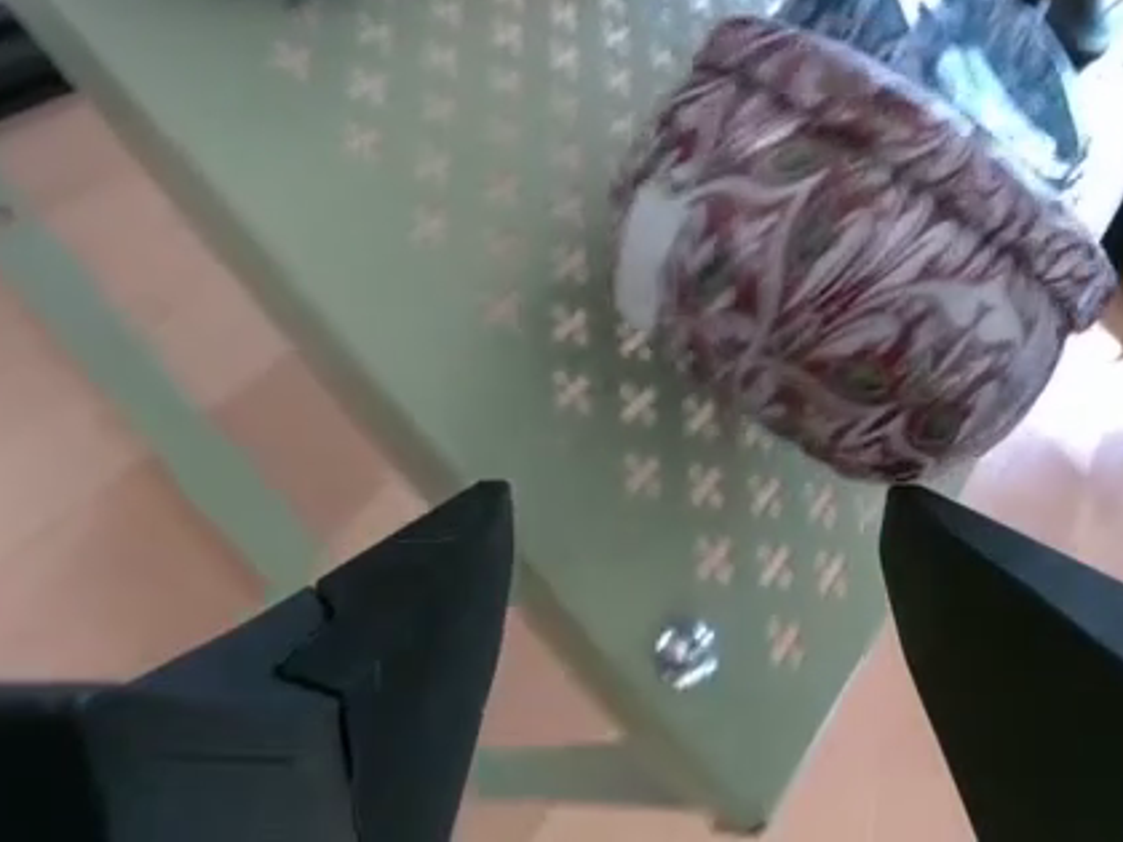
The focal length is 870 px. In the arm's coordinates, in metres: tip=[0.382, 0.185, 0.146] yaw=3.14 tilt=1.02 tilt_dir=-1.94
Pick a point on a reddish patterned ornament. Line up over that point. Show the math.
Reddish patterned ornament: pixel (862, 282)
Spot straight below the gripper: (646, 549)
Gap right in the picture ≈ 0.005 m
Gap up in the picture ≈ 0.021 m
Picture right, in the arm's axes = (cos(yaw), sin(yaw)) = (cos(3.14), sin(3.14)) = (-1.000, 0.002)
Picture up, in the arm's axes = (-sin(yaw), cos(yaw)) = (-0.002, -1.000)
Move = gap right × picture right + gap up × picture up = 0.005 × (-1.000, 0.002) + 0.021 × (-0.002, -1.000) = (-0.005, -0.021) m
Target = tip + move = (0.382, 0.185) + (-0.005, -0.021) = (0.377, 0.164) m
Distance to move = √((-0.005)² + (-0.021)²) = 0.022 m
Lined up to begin with (within 0.02 m)? 0.022 ≥ 0.02, so no
